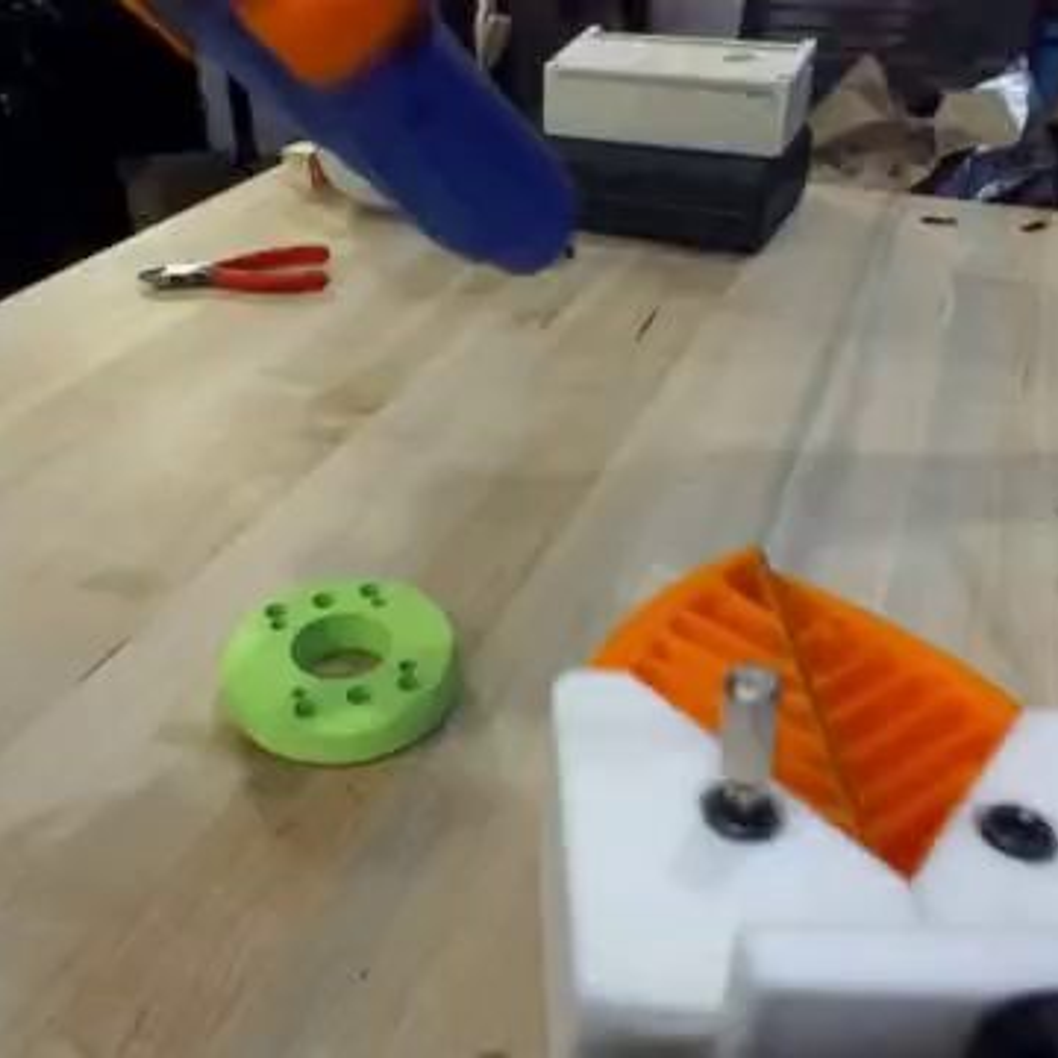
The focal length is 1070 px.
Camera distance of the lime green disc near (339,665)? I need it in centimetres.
42.0 cm
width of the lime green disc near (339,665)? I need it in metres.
0.088 m
